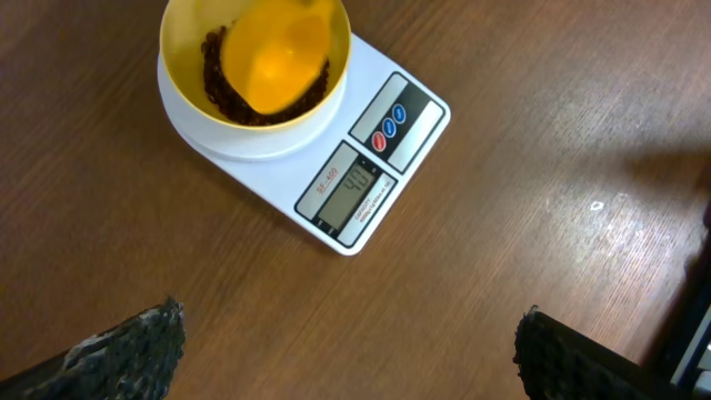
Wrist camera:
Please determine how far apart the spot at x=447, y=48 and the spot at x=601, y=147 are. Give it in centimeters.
The distance is about 16.6 cm.
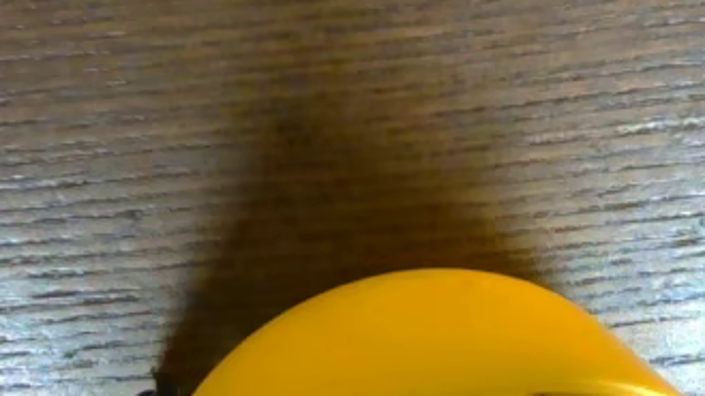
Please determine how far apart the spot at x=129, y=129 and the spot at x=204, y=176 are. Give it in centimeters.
The distance is about 1.1 cm.
